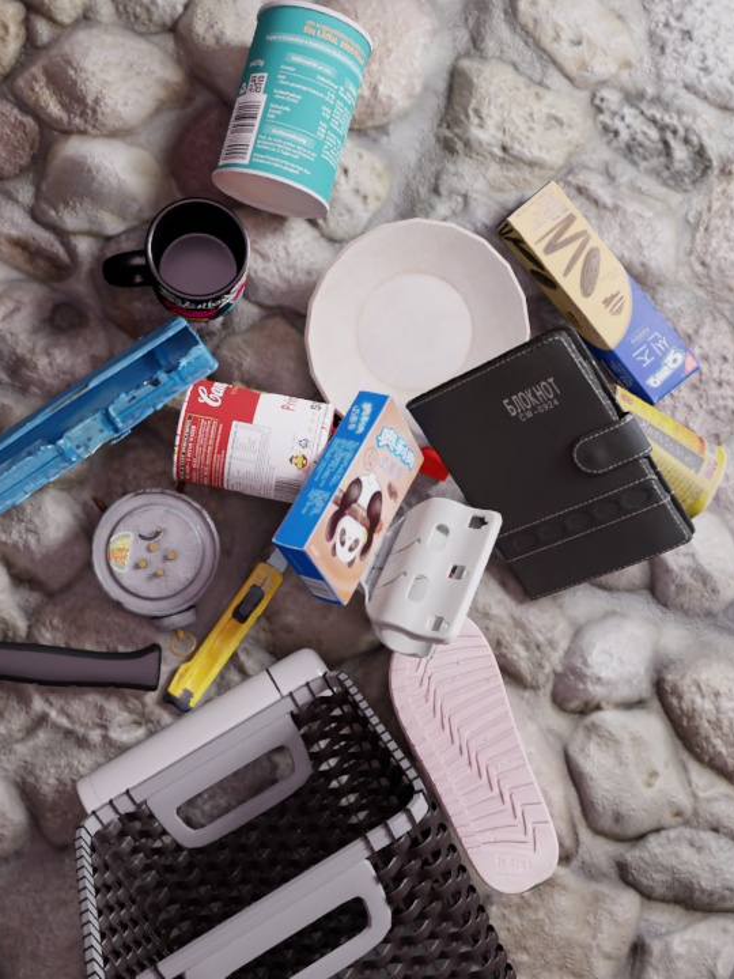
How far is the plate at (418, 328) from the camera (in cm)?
104.9
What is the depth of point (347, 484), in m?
0.98
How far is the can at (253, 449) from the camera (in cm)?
102.0
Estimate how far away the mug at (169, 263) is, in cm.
101.7
